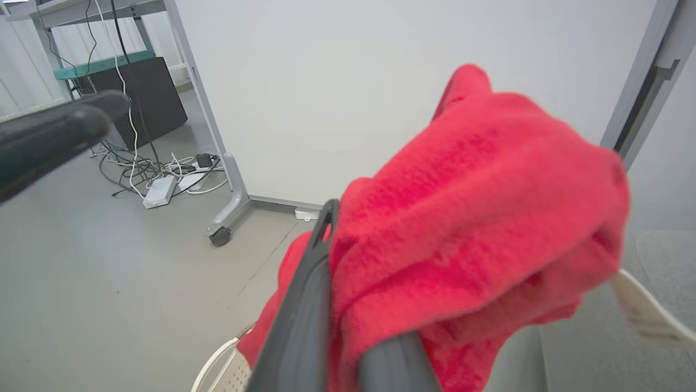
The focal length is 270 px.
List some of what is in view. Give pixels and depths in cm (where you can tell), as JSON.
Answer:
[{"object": "clothing", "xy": [479, 207]}, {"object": "black box", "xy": [147, 98], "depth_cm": 168.6}]

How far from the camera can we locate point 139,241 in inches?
36.39

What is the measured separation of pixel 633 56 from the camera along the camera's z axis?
0.42 metres

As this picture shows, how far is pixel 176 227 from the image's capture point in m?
0.97

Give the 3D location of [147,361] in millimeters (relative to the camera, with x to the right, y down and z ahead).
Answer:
(-450, 380, 578)

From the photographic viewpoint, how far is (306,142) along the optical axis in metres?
0.74

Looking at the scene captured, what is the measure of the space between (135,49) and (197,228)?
1685 mm

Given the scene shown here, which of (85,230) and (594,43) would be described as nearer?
(594,43)

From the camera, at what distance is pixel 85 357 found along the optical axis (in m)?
0.59

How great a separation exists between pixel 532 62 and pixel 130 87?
6.362 ft

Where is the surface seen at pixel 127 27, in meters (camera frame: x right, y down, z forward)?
(-1.488, -1.144, 1.728)

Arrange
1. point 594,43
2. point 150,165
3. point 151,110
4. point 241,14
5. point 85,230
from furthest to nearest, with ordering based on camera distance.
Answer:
1. point 151,110
2. point 150,165
3. point 85,230
4. point 241,14
5. point 594,43

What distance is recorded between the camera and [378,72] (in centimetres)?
57.6

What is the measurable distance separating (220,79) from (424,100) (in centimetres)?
54.5

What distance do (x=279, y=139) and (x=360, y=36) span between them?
14.15 inches

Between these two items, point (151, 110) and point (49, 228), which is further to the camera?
point (151, 110)

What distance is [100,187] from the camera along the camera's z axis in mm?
1287

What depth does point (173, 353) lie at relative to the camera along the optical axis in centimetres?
59.2
